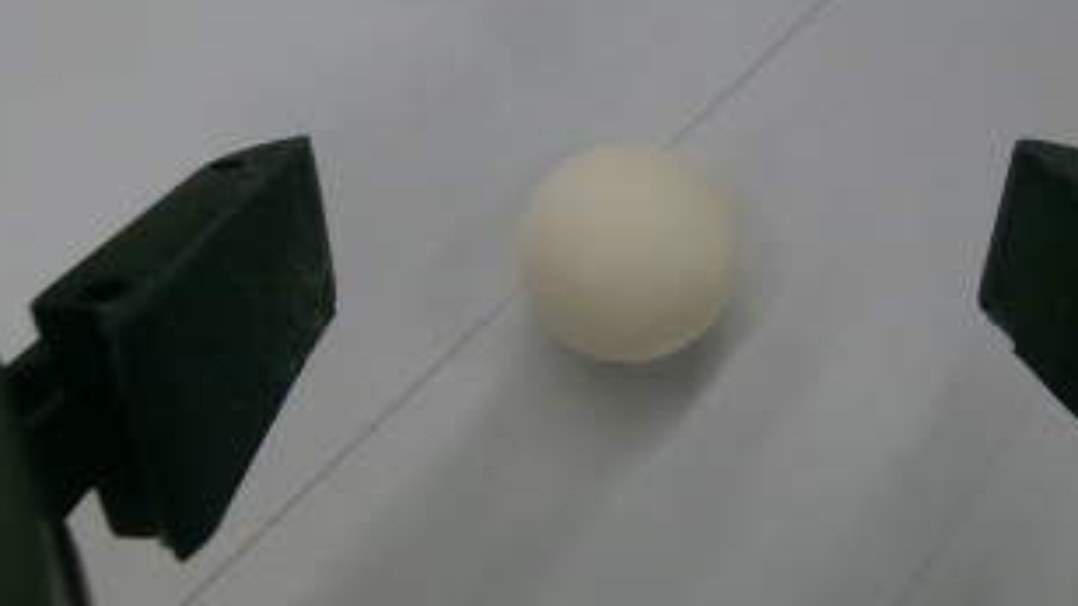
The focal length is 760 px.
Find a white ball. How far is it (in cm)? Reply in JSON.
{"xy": [628, 225], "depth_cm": 12.4}
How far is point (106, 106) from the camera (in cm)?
17.3
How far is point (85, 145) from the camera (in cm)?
16.8
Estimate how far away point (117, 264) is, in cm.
6.8
